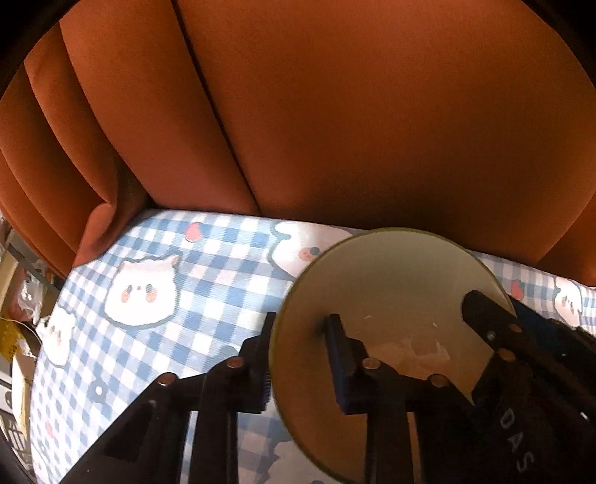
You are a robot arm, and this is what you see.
Let me know whether the spot at pixel 339,207 is farther from the camera than 30 centimetres.
A: No
B: Yes
-> A
Depth order question: does the spot at pixel 359,328 come after the spot at pixel 172,278 going away from the camera?
A: No
B: Yes
-> A
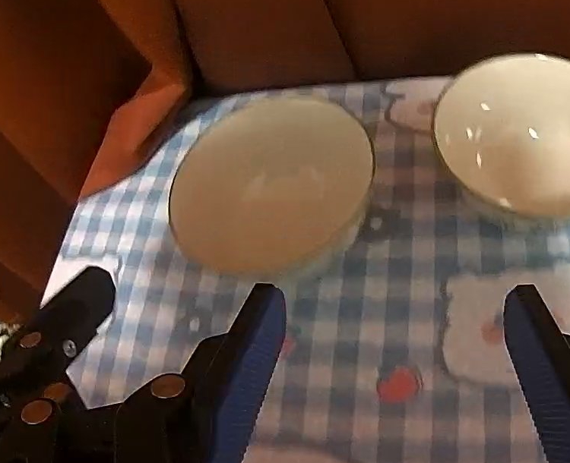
Let me know whether the spot at pixel 542,61 is farther from the camera than 60 centimetres.
A: No
B: Yes
-> A
Depth order question: does the spot at pixel 565,238 come after the spot at pixel 450,39 going away from the camera?
A: Yes
B: No
-> B
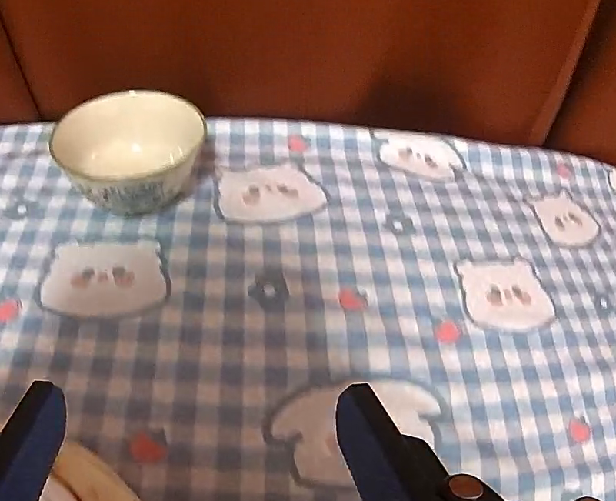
Let me know whether the spot at pixel 592,138 is farther from the camera than 99 centimetres.
A: Yes
B: No
-> B
Depth order question: does the spot at pixel 284,22 come after the spot at pixel 176,470 going away from the camera?
A: No
B: Yes
-> B
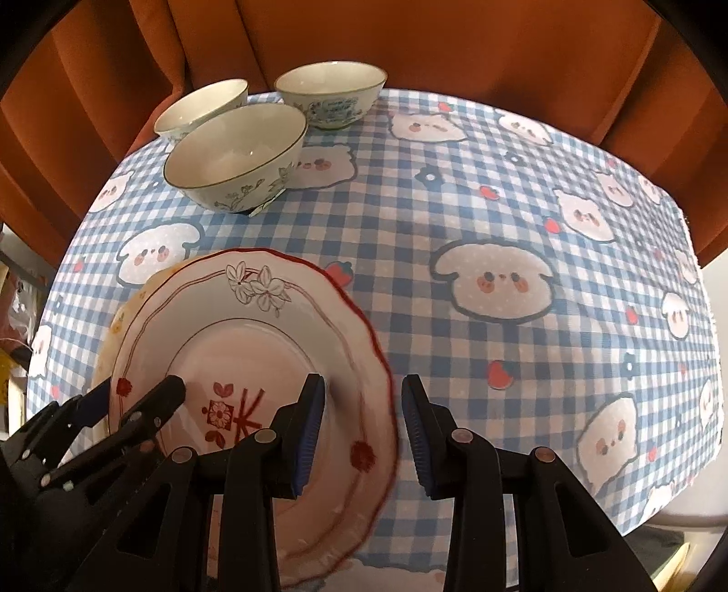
Let me know whether the spot at pixel 435,369 is farther from the camera than 30 centimetres.
A: No
B: Yes
-> A
